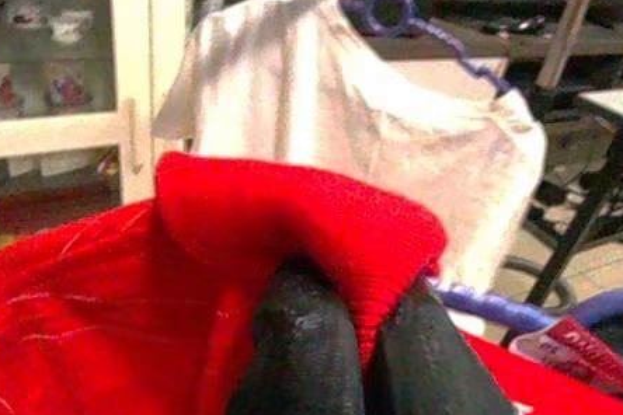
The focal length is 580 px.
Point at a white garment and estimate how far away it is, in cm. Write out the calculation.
Pixel: (279, 83)
Endpoints: (189, 39), (526, 203)
Size in pixels = sqrt((526 - 189)^2 + (203 - 39)^2) = 375 px
Actual size ≈ 38.8 cm
Distance from the camera = focal length * actual size / size in pixels = 580 * 38.8 / 375 = 60.0 cm
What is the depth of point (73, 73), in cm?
101.4
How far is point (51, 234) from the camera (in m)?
0.140
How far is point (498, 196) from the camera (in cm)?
57.0
